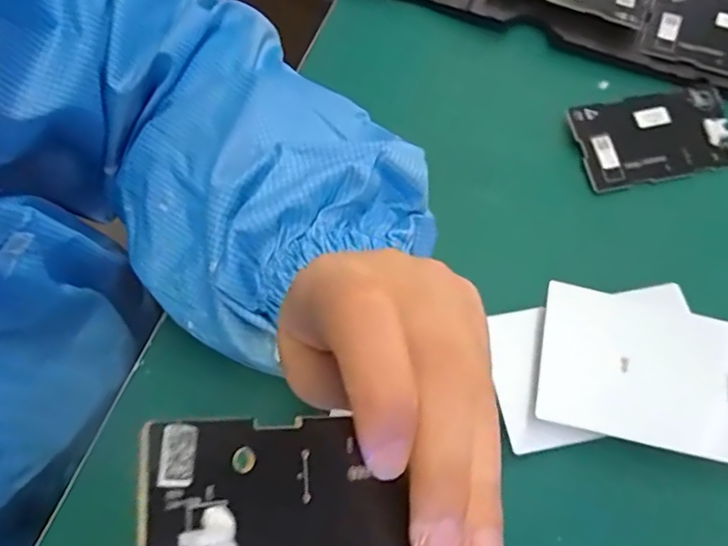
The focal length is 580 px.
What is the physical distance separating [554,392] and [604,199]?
139mm

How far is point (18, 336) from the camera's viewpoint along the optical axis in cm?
26.1

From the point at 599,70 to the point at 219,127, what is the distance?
0.25 meters

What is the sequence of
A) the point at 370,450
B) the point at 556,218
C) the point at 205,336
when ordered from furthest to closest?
the point at 556,218, the point at 205,336, the point at 370,450

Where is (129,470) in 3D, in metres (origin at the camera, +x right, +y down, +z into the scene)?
(-0.113, 0.095, 0.279)

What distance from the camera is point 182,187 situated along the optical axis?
0.922ft

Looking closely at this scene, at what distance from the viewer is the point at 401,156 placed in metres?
0.25

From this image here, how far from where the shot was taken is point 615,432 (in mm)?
266

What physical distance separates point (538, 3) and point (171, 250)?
0.29 metres

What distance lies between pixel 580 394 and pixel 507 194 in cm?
12.7

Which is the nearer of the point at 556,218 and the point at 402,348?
the point at 402,348

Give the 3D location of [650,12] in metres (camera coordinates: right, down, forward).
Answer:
(0.192, -0.175, 0.391)

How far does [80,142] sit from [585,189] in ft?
0.94

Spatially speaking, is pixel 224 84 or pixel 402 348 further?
pixel 224 84

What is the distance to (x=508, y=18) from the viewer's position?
1.273ft

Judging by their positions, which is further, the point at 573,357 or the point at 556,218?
the point at 556,218

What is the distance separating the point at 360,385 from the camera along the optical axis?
13.3 centimetres

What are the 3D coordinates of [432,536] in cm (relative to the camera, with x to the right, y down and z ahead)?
(1.6, 6.3, 13.9)

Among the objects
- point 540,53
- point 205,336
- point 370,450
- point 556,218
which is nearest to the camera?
point 370,450

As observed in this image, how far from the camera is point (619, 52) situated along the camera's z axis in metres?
0.38

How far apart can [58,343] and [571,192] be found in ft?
0.95

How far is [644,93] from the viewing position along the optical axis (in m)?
0.37

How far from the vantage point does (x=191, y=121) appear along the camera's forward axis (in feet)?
0.94
